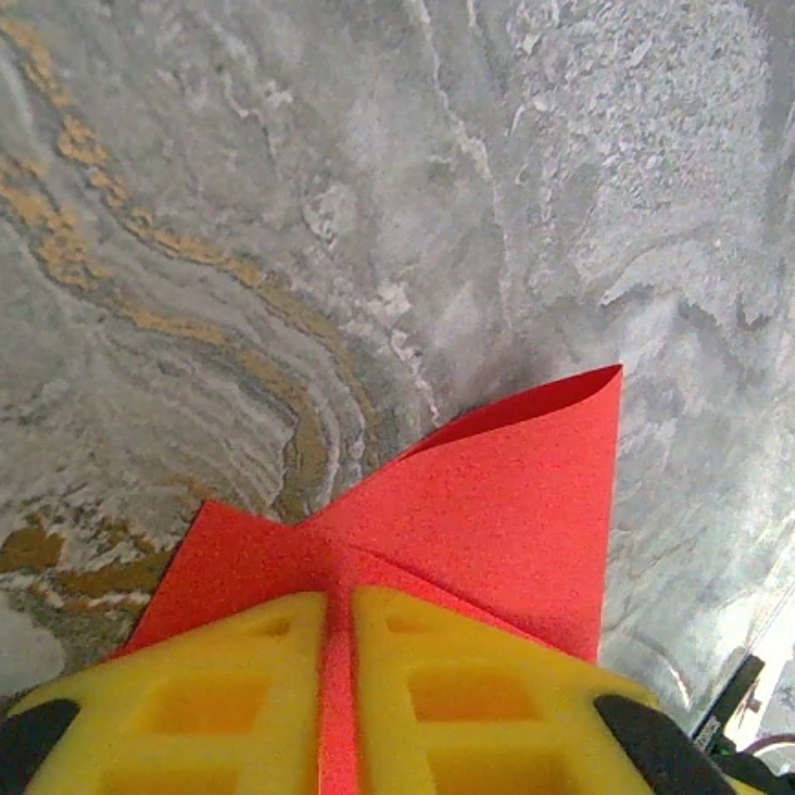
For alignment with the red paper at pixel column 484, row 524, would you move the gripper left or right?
right
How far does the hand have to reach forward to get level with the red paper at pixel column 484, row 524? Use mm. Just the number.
19
